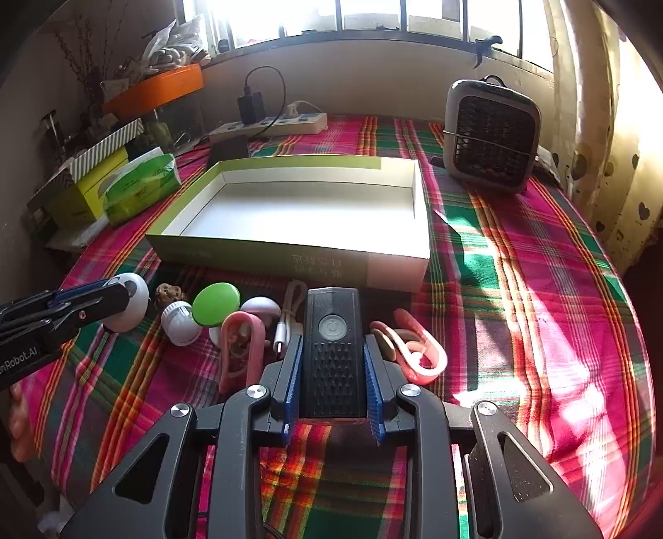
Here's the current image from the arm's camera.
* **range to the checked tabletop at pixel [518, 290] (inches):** 6.4
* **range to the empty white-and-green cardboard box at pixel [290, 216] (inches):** 9.4
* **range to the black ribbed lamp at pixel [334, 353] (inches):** 4.1
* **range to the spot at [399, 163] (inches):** 9.4
